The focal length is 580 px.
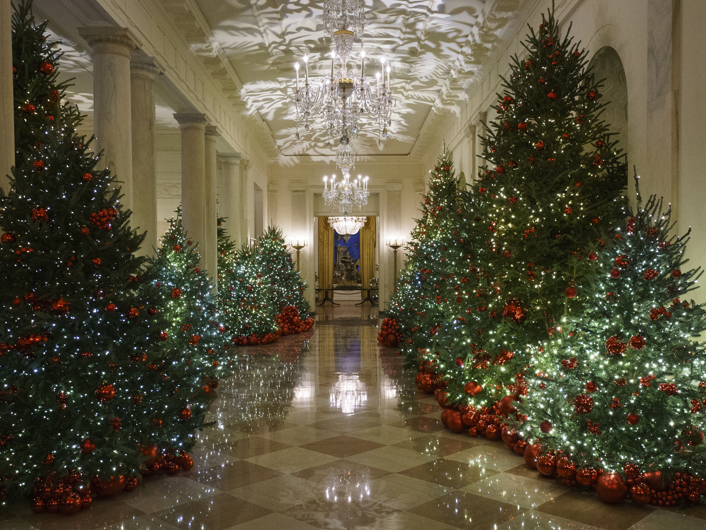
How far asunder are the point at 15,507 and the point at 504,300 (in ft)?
13.9

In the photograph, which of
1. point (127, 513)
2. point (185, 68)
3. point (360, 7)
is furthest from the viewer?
point (185, 68)

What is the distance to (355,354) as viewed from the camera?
1076cm

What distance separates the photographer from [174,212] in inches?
607

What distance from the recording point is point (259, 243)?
1423 cm

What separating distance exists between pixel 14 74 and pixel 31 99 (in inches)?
10.2

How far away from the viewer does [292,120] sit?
1538 cm

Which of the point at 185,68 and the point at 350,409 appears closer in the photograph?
the point at 350,409

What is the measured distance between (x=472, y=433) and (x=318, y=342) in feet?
23.1

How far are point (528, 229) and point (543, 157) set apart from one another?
0.68 meters

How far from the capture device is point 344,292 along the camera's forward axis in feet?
90.6

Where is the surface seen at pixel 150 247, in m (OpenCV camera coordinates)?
(-2.85, -0.25, 8.15)

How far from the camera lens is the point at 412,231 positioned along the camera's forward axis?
614 inches

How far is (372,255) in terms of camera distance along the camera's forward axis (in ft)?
91.4

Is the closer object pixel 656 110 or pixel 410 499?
pixel 410 499

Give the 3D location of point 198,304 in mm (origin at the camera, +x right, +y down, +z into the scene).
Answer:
(-1826, 466, 6870)

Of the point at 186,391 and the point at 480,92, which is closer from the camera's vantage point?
the point at 186,391

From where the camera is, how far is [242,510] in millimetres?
3789

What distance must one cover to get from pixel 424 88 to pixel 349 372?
6.59 metres

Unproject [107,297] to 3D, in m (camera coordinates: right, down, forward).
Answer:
(-1.70, 0.22, 3.99)

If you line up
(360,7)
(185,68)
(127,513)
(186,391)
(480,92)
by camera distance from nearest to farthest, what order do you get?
(127,513) < (186,391) < (360,7) < (185,68) < (480,92)

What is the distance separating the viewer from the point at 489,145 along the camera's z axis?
5856 millimetres

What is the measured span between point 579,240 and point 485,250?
0.84m
